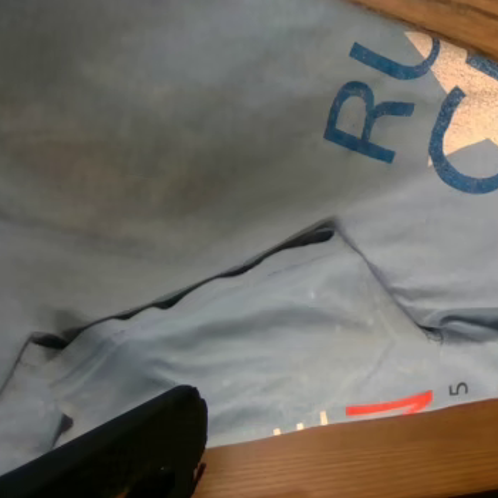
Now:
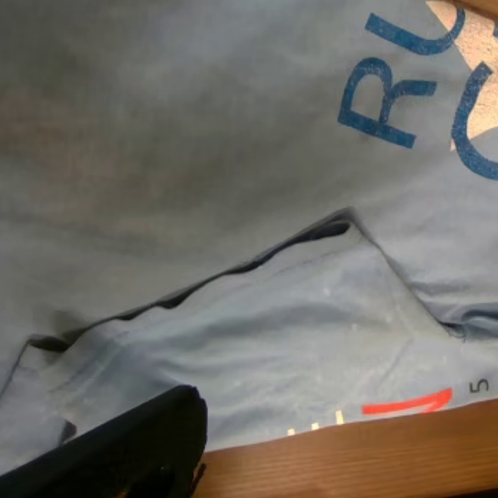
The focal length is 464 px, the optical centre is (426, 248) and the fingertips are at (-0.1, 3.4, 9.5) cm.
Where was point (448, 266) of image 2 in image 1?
[427, 273]
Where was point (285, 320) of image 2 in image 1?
[272, 322]
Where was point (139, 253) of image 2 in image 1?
[137, 256]
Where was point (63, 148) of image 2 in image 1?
[71, 159]
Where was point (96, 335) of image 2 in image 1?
[94, 333]
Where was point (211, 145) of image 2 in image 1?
[207, 158]
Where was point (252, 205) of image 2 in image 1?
[244, 213]
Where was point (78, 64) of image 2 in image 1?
[87, 83]
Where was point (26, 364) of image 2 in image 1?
[27, 360]
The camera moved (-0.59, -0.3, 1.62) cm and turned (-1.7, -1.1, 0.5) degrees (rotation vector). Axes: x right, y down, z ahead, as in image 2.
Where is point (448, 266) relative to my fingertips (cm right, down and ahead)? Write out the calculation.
In image 1: (427, 273)
Lens distortion: small
Corrected for the turn = (427, 273) rotated by (1.7, 1.1, -0.5) degrees = (436, 259)
Shift in x = 436 - 448 = -12 px
Pixels from centre = 436 - 426 = 10 px
Depth = (focal length × move right - pixels from centre × move ahead) / shift = (464 × (-0.59) - 10 × 1.62) / (-12) = (-273.76 - 16.2) / (-12) = -289.96 / (-12) = 24.2 cm
Right of the camera = (x - centre x) × depth / focal length = (448 - 426) × 24.2 / 464 = 1.1 cm
Down from the camera = (y - centre y) × depth / focal length = (266 - 248) × 24.2 / 464 = 0.9 cm
Offset = (right, down, depth) - fingertips = (1.1, 0.9, 24.2) - (-0.1, 3.4, 9.5) = (1.2, -2.5, 14.7) cm
Between the fingers? no
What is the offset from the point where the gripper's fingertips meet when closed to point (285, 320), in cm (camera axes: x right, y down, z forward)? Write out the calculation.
In image 1: (272, 322)
Lens distortion: small
Corrected for the turn = (272, 322) rotated by (1.7, 1.1, -0.5) degrees = (283, 309)
Shift in y = 309 - 320 = -11 px
Pixels from centre = 309 - 248 = 61 px
Depth = (focal length × move down - pixels from centre × move ahead) / shift = (464 × (-0.3) - 61 × 1.62) / (-11) = (-139.2 - 98.82) / (-11) = -238.02 / (-11) = 21.6 cm
Right of the camera = (x - centre x) × depth / focal length = (285 - 426) × 21.6 / 464 = -6.6 cm
Down from the camera = (y - centre y) × depth / focal length = (320 - 248) × 21.6 / 464 = 3.4 cm
Offset = (right, down, depth) - fingertips = (-6.6, 3.4, 21.6) - (-0.1, 3.4, 9.5) = (-6.5, 0.0, 12.1) cm
Between the fingers? no
